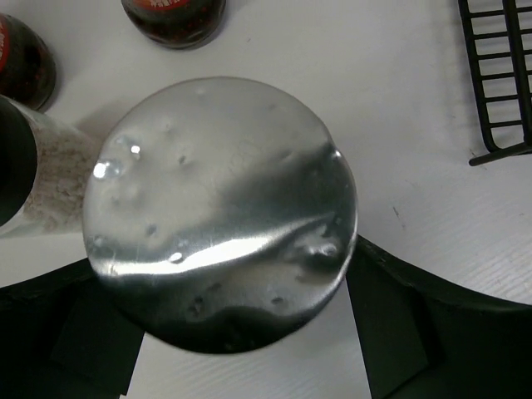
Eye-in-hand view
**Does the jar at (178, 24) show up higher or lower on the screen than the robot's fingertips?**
In the image, the jar at (178, 24) appears higher than the robot's fingertips.

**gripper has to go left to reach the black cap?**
Yep

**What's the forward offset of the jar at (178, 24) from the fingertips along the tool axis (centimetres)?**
Along where the gripper points, the separation between its tips and the jar at (178, 24) is 12.3 cm.

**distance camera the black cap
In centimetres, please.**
Along the camera's viewing axis, the black cap is 12.3 cm out.

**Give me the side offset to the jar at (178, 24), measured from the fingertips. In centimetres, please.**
The left-right offset of the jar at (178, 24) with respect to the end effector is 4.7 cm left.

